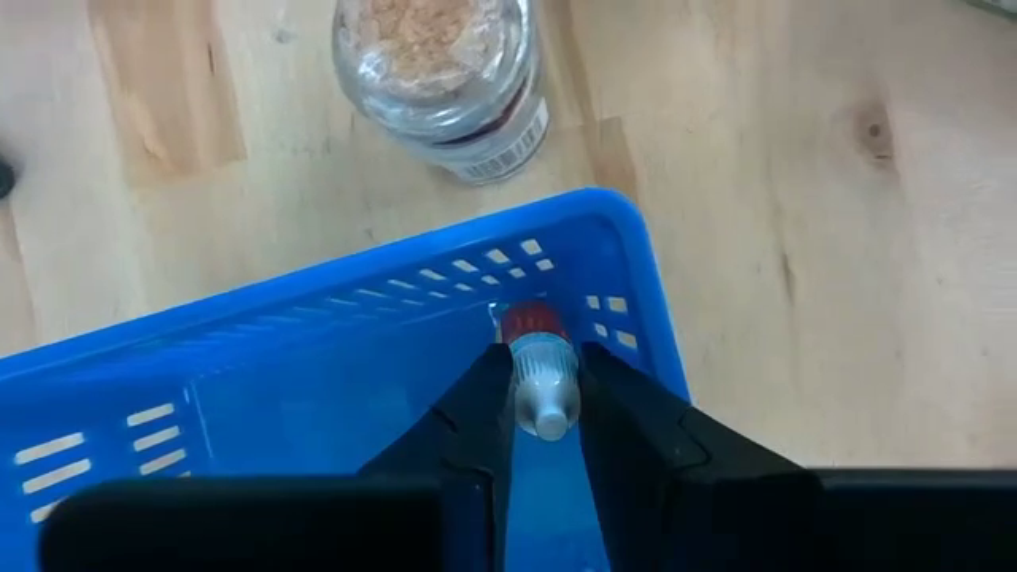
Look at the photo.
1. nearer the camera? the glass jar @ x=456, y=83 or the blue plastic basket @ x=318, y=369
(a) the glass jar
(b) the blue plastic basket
a
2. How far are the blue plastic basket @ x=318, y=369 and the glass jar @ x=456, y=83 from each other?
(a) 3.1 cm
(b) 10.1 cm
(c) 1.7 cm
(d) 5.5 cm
b
